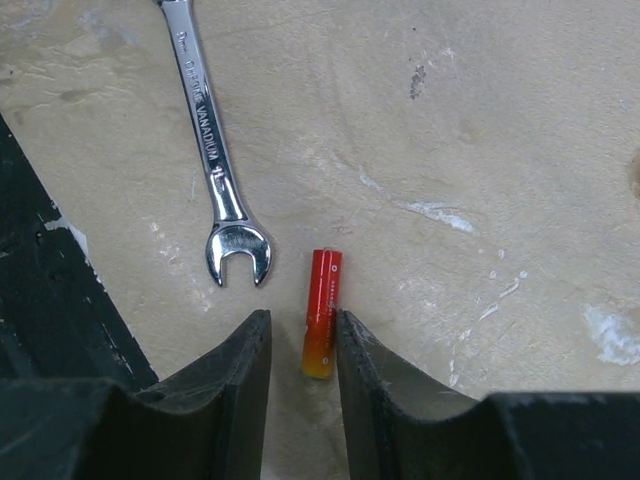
### Which would the camera see as farther away: the surface at (244, 433) or the surface at (422, 353)?
(A) the surface at (422, 353) (B) the surface at (244, 433)
(A)

### Would you say the surface at (441, 401) is behind the surface at (551, 275), depth-wise, from the camera's view?
(A) No (B) Yes
(A)

### Estimate how far the surface at (626, 364) lies from the surface at (473, 251) in the physical scene.
(A) 6.2 centimeters (B) 1.9 centimeters (C) 3.4 centimeters (D) 11.2 centimeters
(A)

### Give me the range from the camera to the surface at (473, 251).
(A) 22.1 centimeters (B) 15.3 centimeters
(B)

### How far away does the surface at (606, 71) sit from the point where this was shot?
(A) 15.5 centimeters (B) 32.4 centimeters
(A)

### Find the depth of the surface at (626, 364).
(A) 7.3 centimeters (B) 10.2 centimeters (C) 5.1 centimeters (D) 14.5 centimeters
(D)

